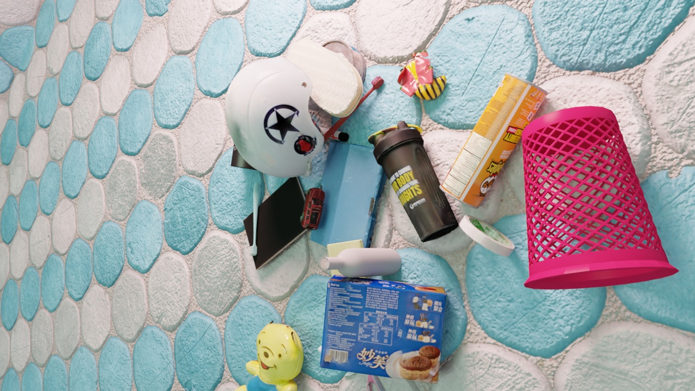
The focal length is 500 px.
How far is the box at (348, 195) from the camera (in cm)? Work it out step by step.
Edge pixels: (348, 143), (324, 246)
Physical size across the line of sight: about 21.9 cm
Apparent size = sqrt((348 - 324)^2 + (246 - 143)^2) = 106 px
Depth = focal length * physical size / apparent size = 500 * 21.9 / 106 = 103.3 cm
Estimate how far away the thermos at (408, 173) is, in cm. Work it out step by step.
Edge pixels: (391, 127), (436, 238)
Physical size across the line of sight: about 21.9 cm
Apparent size = sqrt((436 - 391)^2 + (238 - 127)^2) = 120 px
Depth = focal length * physical size / apparent size = 500 * 21.9 / 120 = 91.2 cm
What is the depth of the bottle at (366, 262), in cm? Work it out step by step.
Edge pixels: (320, 264), (401, 261)
Physical size across the line of sight: about 14.7 cm
Apparent size = sqrt((401 - 320)^2 + (264 - 261)^2) = 81 px
Depth = focal length * physical size / apparent size = 500 * 14.7 / 81 = 90.7 cm
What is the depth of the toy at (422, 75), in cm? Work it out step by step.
Edge pixels: (412, 54), (440, 93)
Physical size across the line of sight: about 9.1 cm
Apparent size = sqrt((440 - 412)^2 + (93 - 54)^2) = 48 px
Depth = focal length * physical size / apparent size = 500 * 9.1 / 48 = 94.8 cm
